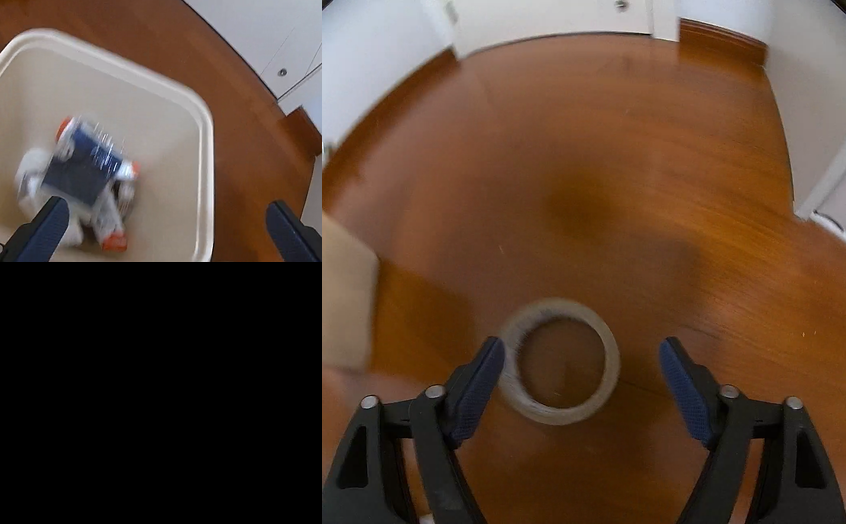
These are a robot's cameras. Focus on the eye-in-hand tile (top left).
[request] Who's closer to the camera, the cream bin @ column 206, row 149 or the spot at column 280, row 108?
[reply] the cream bin @ column 206, row 149
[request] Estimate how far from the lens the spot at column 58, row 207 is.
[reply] about 0.091 metres
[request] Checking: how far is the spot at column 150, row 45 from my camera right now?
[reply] about 0.768 metres
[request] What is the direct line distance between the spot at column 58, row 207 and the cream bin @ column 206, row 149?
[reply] about 0.206 metres
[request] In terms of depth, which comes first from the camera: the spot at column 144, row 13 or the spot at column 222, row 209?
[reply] the spot at column 222, row 209
